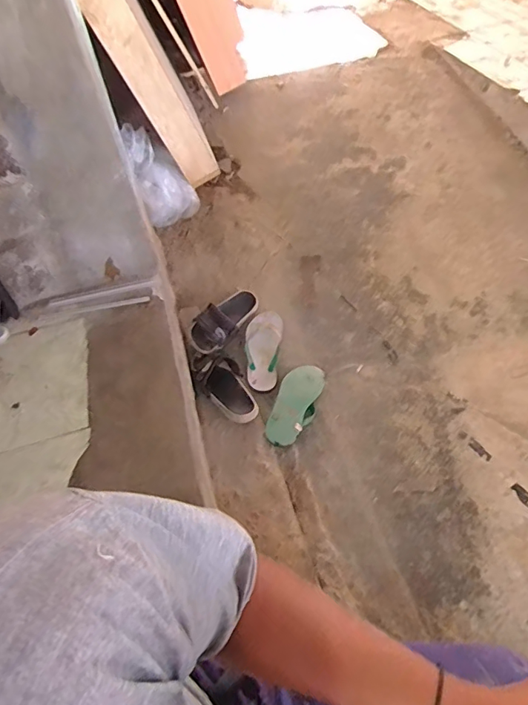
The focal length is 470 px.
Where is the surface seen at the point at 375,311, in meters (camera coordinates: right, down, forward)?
(0.324, -0.120, 1.360)

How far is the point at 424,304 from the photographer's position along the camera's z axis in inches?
53.61

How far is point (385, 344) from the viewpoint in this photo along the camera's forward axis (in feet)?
4.293

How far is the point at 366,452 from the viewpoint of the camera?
1.141m

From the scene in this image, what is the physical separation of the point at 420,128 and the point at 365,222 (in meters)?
0.550

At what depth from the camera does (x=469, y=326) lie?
4.333 feet

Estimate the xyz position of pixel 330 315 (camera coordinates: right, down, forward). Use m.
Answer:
(0.193, -0.109, 1.363)

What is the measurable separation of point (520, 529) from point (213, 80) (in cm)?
186.9

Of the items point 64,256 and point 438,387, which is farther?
point 438,387

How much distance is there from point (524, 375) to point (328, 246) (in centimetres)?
67.9

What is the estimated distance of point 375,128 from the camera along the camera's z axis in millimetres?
1799

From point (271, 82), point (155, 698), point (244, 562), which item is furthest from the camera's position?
point (271, 82)

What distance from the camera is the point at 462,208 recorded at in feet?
5.121

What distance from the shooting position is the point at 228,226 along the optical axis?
1.534 meters

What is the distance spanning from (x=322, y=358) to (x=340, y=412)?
165mm

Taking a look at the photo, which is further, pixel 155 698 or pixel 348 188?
pixel 348 188

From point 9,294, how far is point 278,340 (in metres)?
0.666

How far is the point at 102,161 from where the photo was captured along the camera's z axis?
0.917 meters

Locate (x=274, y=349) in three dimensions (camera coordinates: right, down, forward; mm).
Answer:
(27, -9, 1280)

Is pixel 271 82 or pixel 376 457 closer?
pixel 376 457

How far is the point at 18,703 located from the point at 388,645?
25.5cm

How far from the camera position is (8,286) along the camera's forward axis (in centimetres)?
103.9

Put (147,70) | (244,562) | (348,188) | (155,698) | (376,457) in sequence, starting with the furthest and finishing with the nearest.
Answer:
1. (348,188)
2. (147,70)
3. (376,457)
4. (244,562)
5. (155,698)
